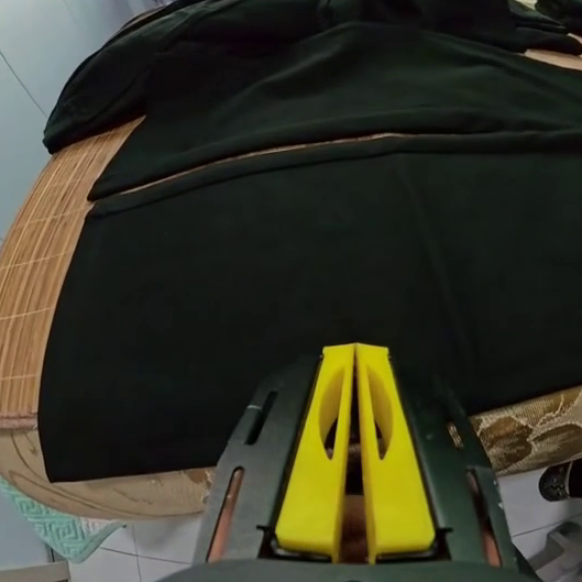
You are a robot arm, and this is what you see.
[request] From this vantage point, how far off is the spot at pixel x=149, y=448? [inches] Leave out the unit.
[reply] 8.4
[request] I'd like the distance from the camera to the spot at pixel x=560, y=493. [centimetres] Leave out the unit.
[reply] 45.9
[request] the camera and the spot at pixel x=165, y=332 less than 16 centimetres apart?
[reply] no
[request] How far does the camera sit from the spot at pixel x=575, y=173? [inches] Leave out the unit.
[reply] 8.9
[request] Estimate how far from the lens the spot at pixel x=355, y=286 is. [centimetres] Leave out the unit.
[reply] 22.3
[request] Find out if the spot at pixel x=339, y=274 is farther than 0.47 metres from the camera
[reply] no
